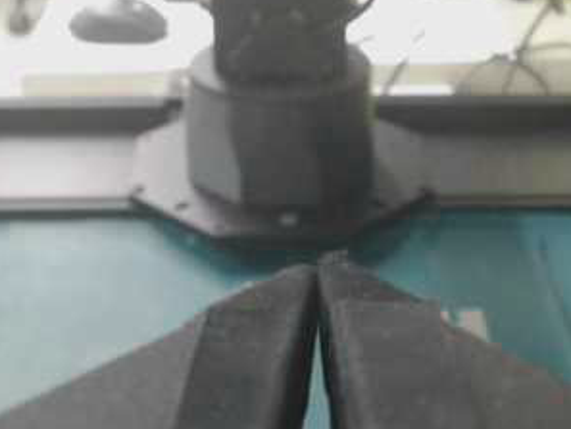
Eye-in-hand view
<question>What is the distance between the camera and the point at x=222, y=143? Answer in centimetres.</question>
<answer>67.4</answer>
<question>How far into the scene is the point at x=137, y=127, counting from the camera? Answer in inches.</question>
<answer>32.4</answer>
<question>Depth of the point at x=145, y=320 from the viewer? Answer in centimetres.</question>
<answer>63.3</answer>
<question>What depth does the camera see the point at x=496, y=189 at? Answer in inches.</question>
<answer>29.4</answer>
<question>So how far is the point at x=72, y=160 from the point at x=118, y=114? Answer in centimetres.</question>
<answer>5.2</answer>
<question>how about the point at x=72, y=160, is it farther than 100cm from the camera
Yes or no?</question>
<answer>no</answer>
